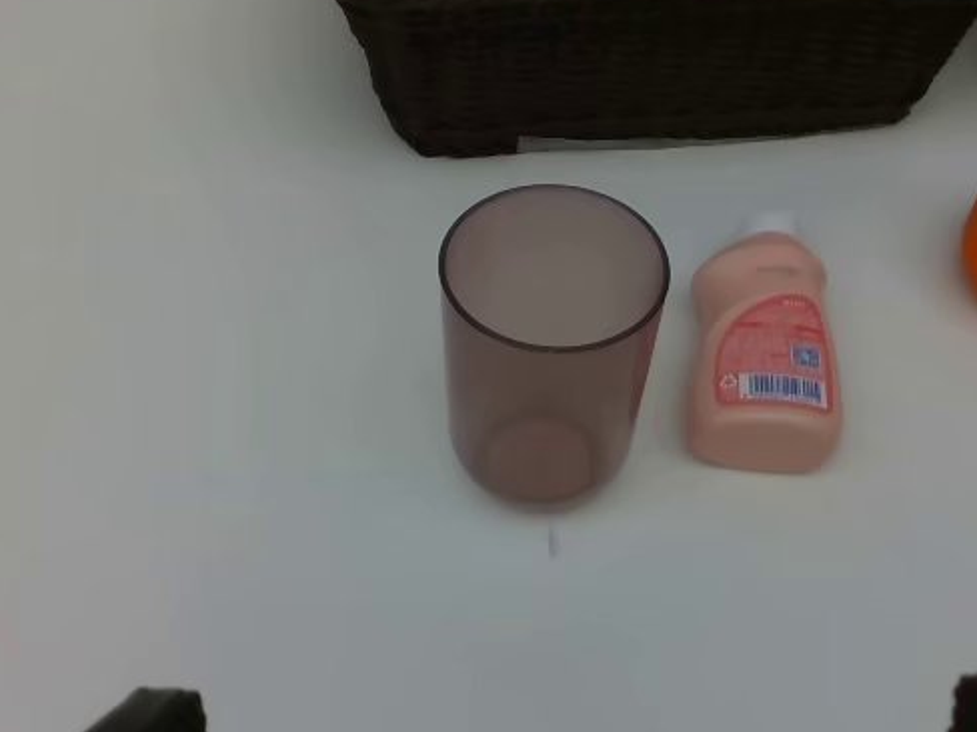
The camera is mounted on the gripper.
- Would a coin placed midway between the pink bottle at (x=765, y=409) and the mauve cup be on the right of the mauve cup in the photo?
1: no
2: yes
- 2
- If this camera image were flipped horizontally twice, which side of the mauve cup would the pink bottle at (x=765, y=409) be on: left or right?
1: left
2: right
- 2
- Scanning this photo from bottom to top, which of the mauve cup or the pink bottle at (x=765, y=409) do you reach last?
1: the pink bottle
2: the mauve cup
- 2
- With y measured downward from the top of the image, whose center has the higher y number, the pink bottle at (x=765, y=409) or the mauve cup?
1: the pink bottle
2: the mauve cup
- 1
